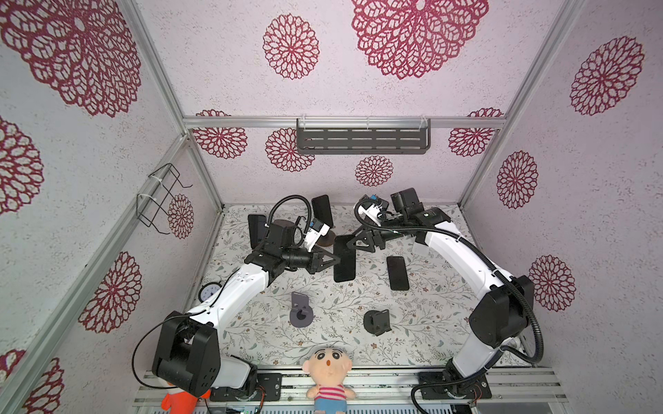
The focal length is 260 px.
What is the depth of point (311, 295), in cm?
94.7
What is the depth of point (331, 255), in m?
0.743
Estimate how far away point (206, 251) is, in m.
1.120
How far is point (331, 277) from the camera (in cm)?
99.4
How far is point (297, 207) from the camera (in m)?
1.237
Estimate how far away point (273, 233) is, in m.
0.643
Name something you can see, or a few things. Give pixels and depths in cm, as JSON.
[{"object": "front left grey round stand", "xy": [301, 314], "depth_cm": 84.6}, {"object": "front right black stand", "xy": [374, 318], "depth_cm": 80.3}]
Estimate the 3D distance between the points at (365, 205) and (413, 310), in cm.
45.9
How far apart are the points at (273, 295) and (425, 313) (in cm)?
54.8
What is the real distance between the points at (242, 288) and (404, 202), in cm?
43.9
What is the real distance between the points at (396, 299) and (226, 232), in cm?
77.0
